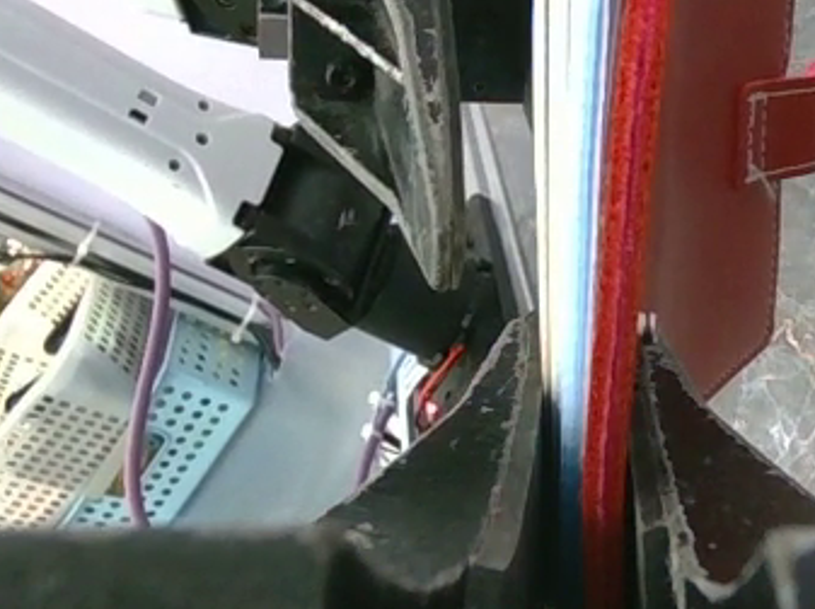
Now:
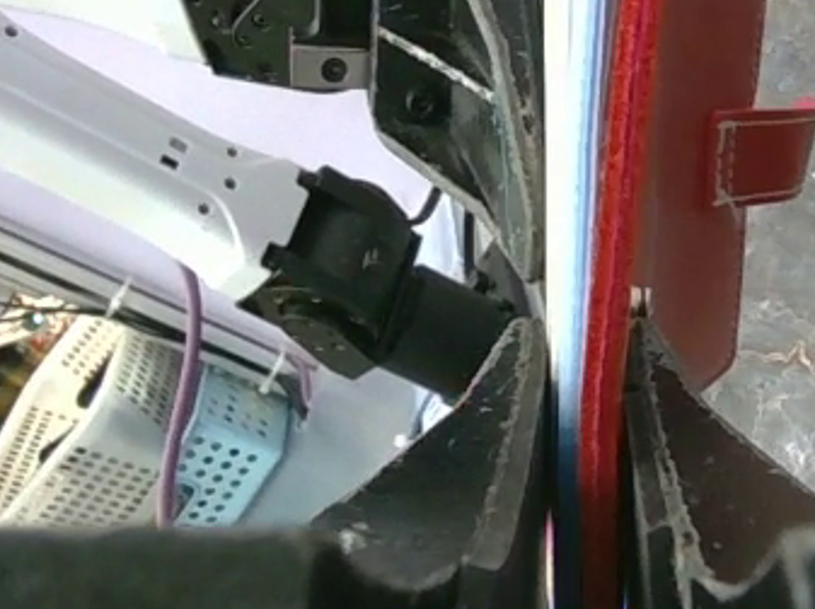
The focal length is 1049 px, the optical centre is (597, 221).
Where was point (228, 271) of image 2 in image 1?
[199, 230]
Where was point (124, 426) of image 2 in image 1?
[92, 375]
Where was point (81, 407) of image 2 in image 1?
[48, 352]
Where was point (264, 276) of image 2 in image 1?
[236, 236]
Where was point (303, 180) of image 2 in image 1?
[277, 136]
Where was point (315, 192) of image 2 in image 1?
[290, 148]
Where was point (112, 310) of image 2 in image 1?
[79, 256]
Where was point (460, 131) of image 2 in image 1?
moved
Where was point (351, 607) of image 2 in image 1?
on the gripper
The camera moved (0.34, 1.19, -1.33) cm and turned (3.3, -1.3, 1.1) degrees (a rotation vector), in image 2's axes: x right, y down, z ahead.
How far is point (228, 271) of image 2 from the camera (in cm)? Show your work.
In image 1: (199, 230)
Lens distortion: small
Corrected for the turn = (199, 230) rotated by (-3.3, 1.3, -1.1) degrees = (226, 298)
Shift in y = 298 − 271 = 27 px
Pixels from centre = 298 − 221 = 77 px
Depth = (focal length × move down − pixels from centre × move ahead) ÷ shift = (1049 × 1.19 − 77 × (-1.33)) ÷ 27 = (1248.31 − (-102.41)) ÷ 27 = 1350.72 ÷ 27 = 50.0 cm
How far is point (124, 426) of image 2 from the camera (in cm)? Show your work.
In image 1: (92, 375)
Lens distortion: small
Corrected for the turn = (92, 375) rotated by (-3.3, 1.3, -1.1) degrees = (120, 445)
Shift in y = 445 − 426 = 19 px
Pixels from centre = 445 − 221 = 224 px
Depth = (focal length × move down − pixels from centre × move ahead) ÷ shift = (1049 × 1.19 − 224 × (-1.33)) ÷ 19 = (1248.31 − (-297.92)) ÷ 19 = 1546.23 ÷ 19 = 81.4 cm
